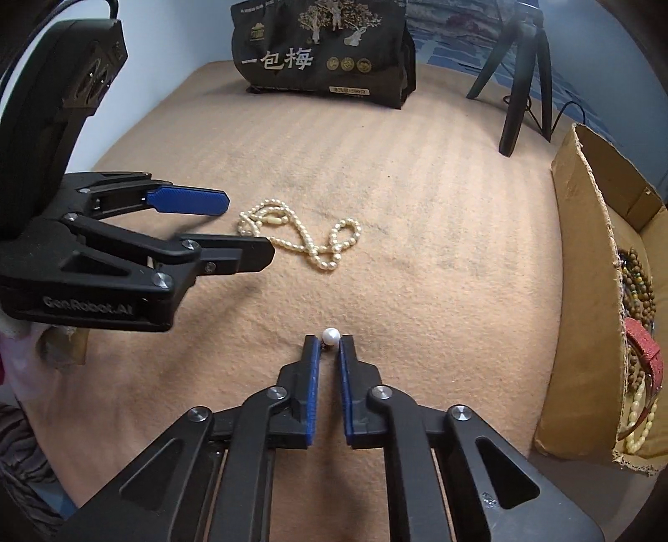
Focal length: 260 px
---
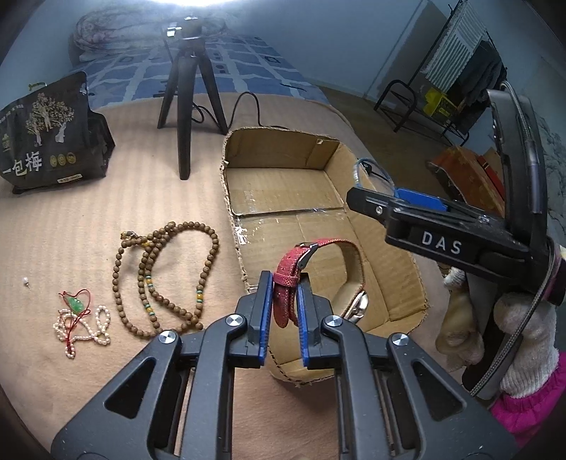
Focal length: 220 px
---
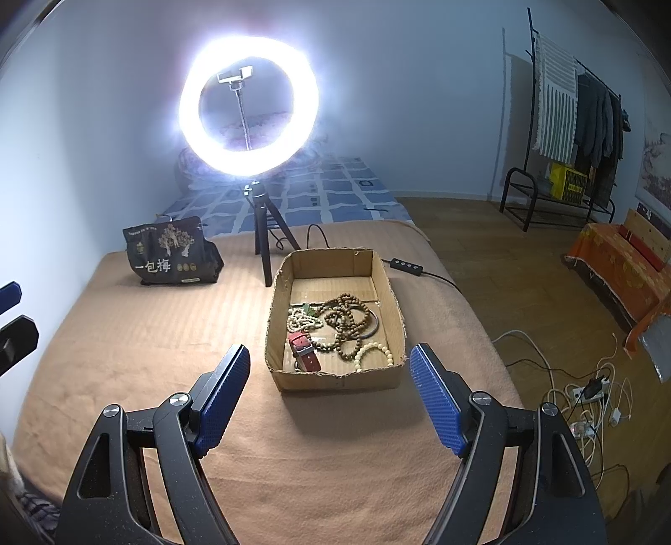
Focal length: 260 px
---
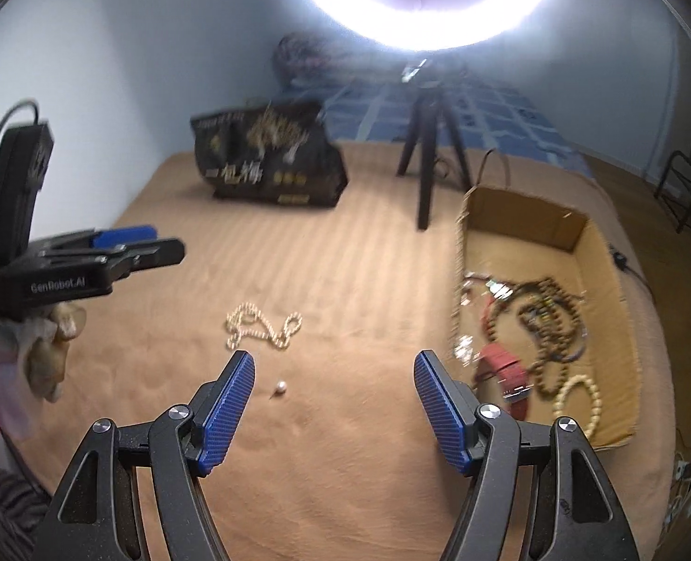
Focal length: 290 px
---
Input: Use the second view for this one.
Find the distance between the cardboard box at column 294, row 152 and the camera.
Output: ~29.1 cm.
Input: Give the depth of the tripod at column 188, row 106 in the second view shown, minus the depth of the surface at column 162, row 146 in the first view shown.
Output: -3.9 cm.
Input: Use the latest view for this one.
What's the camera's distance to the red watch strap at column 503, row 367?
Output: ~15.9 cm.
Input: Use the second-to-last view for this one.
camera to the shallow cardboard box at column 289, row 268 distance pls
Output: ~48.2 cm.
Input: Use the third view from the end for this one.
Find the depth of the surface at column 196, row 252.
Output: ~20.8 cm.
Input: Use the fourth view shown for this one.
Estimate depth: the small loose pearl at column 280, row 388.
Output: ~22.8 cm.
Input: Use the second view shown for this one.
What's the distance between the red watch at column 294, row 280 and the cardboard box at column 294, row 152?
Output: ~22.3 cm.
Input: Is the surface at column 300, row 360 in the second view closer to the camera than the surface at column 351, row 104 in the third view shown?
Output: Yes.
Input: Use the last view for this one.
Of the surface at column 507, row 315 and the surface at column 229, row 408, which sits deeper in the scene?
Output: The surface at column 507, row 315.
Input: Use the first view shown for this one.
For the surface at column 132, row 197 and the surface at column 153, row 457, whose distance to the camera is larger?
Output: The surface at column 132, row 197.
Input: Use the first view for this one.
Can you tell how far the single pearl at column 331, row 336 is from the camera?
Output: ~12.0 cm.
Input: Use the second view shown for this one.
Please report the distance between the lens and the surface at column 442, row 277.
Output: ~31.0 cm.
